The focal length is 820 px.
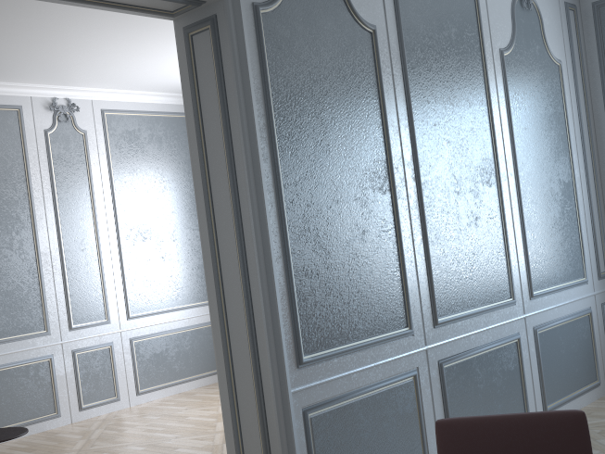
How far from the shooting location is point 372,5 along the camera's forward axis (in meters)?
3.86

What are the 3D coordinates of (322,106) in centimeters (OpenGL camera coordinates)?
(8, 51, -350)

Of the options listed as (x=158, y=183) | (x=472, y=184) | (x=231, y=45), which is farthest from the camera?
(x=158, y=183)

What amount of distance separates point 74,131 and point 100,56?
3.64ft

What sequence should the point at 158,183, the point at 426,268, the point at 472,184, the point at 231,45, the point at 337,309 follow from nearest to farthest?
the point at 231,45 < the point at 337,309 < the point at 426,268 < the point at 472,184 < the point at 158,183

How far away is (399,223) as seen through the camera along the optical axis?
12.5 ft

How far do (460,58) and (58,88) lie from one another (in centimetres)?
365

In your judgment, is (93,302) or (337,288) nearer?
(337,288)

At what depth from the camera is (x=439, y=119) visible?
13.8 ft

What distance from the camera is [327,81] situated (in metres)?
3.54

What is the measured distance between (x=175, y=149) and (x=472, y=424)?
5.56m

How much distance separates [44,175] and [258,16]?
3864mm

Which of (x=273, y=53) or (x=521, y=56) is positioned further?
(x=521, y=56)

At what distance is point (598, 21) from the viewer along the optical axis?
18.5 feet

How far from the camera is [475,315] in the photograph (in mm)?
4264

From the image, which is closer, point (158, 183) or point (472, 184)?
point (472, 184)

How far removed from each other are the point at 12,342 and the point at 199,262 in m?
2.06

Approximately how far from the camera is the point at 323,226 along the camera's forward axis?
3419 millimetres

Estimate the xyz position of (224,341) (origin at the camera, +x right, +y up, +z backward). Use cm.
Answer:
(-31, -46, -326)

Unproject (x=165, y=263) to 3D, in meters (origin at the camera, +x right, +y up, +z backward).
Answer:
(-1.25, -0.33, -7.42)

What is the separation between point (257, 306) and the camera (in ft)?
10.3

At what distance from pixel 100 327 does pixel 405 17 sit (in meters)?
3.99

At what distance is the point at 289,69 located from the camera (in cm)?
336
